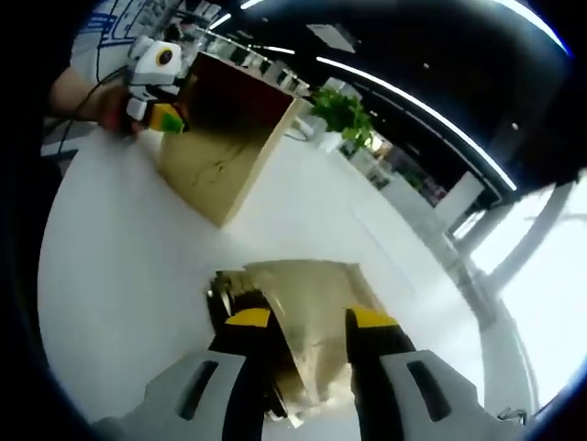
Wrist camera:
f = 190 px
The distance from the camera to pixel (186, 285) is 5 in.
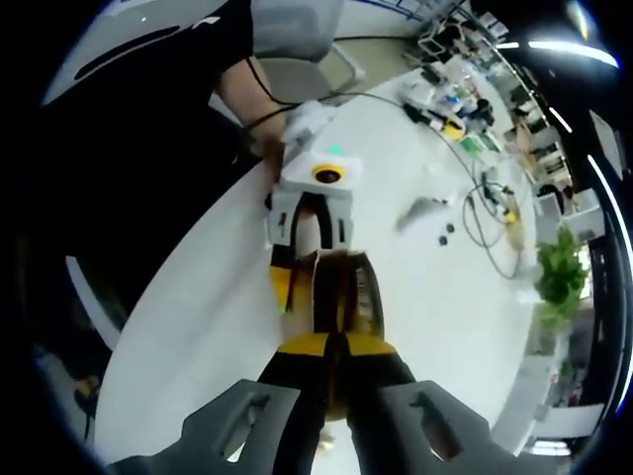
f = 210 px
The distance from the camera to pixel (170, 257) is 8 in.
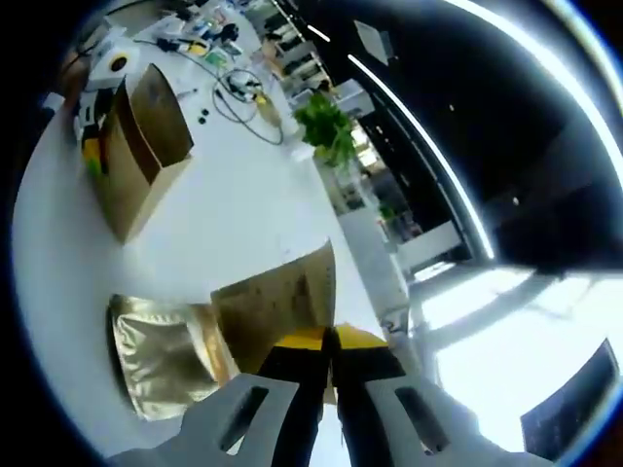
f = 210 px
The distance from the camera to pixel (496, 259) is 129 in.
